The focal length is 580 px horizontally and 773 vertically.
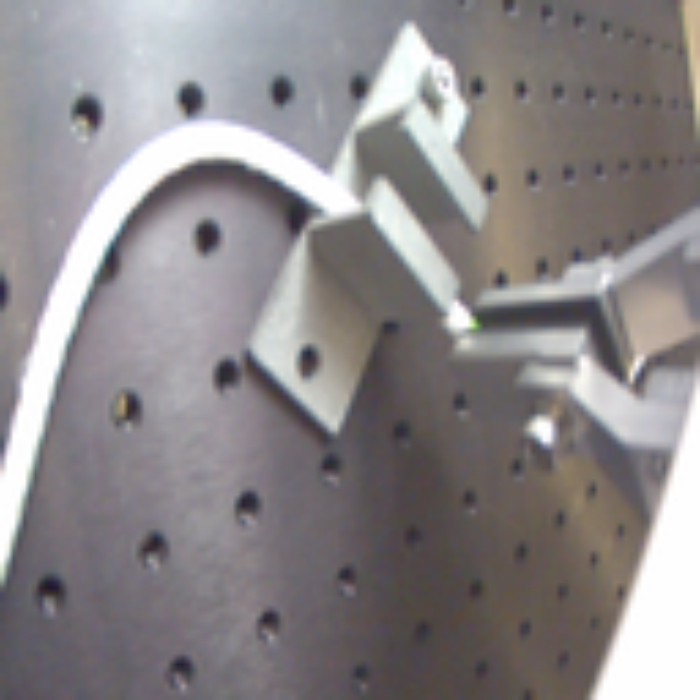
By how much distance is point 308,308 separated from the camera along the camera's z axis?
0.472ft

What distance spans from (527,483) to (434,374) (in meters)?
0.058

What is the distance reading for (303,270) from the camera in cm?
14.3

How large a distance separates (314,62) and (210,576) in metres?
0.103

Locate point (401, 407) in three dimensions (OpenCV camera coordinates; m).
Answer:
(0.014, 0.012, 0.167)

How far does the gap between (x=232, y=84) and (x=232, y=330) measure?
4.5cm

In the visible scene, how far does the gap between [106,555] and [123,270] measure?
0.157ft

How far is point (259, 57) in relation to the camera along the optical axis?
0.137 metres

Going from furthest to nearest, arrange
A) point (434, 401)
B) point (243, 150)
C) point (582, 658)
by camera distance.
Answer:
point (582, 658) → point (434, 401) → point (243, 150)

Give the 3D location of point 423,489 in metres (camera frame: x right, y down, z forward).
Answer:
(0.021, 0.031, 0.173)

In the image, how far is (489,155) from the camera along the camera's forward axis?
0.187 meters

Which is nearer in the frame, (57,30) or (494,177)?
(57,30)

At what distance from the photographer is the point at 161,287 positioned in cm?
12.4

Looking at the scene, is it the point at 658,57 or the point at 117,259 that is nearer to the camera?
the point at 117,259

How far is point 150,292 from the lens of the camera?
12.3cm

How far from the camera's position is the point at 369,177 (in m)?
0.154

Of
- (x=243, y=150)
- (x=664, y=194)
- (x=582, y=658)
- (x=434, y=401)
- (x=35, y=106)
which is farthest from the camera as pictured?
(x=664, y=194)

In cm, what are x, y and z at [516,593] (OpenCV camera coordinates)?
(6.0, 6.7, 20.3)

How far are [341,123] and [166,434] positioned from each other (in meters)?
0.077

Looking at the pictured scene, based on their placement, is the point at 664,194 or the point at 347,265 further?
the point at 664,194

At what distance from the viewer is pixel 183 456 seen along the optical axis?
12.8 cm

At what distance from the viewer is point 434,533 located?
0.578 feet
